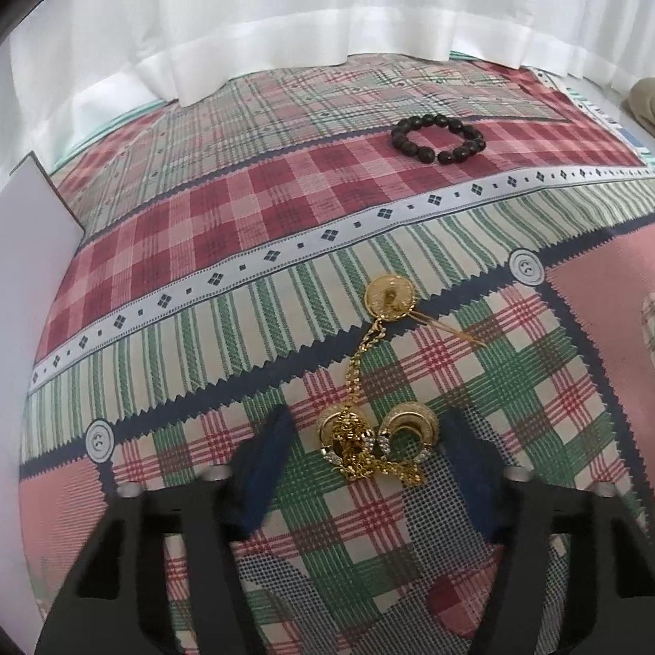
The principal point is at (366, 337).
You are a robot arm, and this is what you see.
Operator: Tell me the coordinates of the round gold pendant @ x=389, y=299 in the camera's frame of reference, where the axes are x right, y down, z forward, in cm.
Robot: (1.1, -1.6, 14.0)
